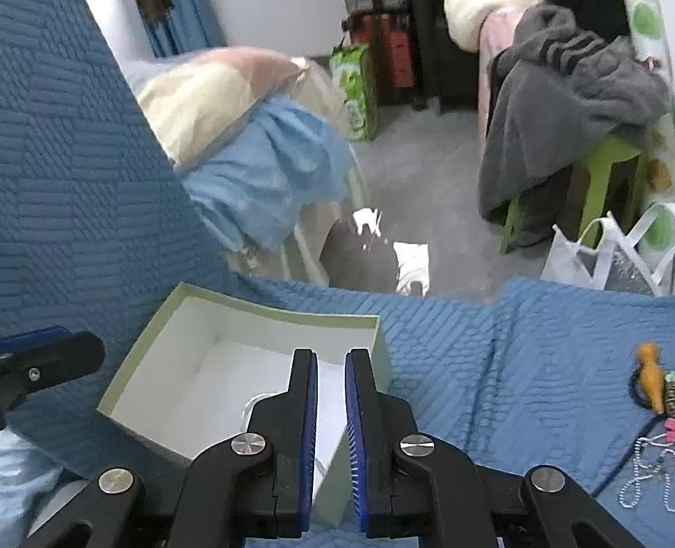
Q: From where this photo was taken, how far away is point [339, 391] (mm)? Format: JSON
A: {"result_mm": 442}
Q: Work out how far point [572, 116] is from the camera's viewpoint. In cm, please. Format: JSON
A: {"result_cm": 62.2}
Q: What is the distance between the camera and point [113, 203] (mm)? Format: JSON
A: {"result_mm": 389}
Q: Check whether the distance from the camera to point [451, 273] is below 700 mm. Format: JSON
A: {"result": false}
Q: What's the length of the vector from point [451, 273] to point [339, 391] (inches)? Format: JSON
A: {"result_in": 27.2}
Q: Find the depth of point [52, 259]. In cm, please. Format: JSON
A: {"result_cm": 32.5}
